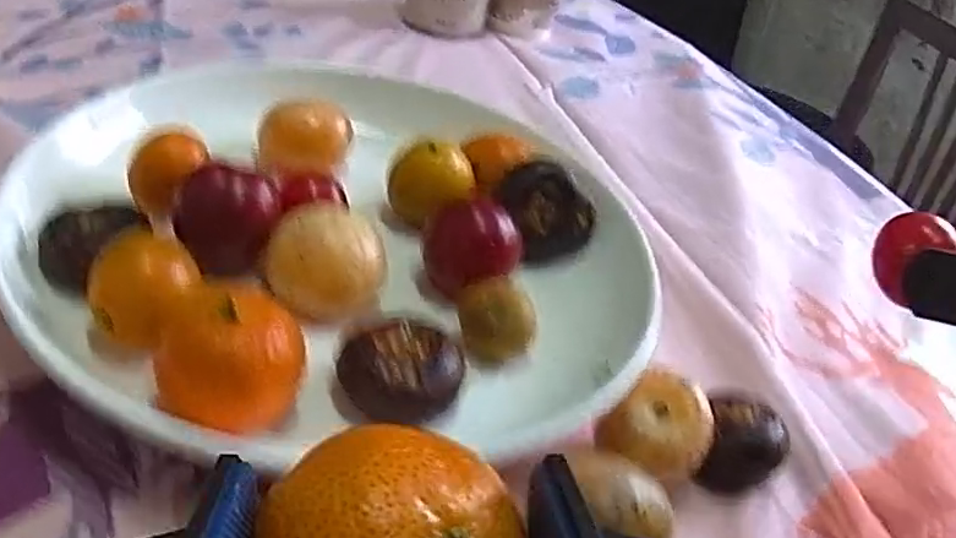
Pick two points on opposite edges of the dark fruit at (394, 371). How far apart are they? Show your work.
Real span ≈ 4.0 cm
Edge pixels: (337, 371), (465, 371)
Span in pixels = 465 - 337 = 128 px
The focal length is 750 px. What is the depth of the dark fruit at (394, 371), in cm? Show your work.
Depth = focal length · real span / span in pixels = 750 · 4.0 / 128 = 23.4 cm
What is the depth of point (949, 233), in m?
0.170
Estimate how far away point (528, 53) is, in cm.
53.8
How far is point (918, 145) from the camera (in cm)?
80.8
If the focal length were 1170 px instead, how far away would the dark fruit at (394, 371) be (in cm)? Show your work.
Depth = focal length · real span / span in pixels = 1170 · 4.0 / 128 = 36.6 cm
